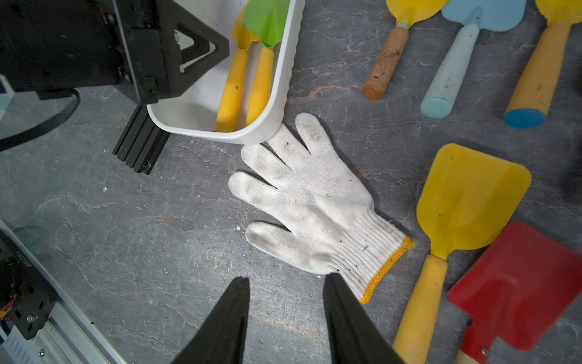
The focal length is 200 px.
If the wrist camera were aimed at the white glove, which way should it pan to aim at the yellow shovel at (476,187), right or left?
right

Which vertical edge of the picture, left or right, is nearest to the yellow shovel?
right

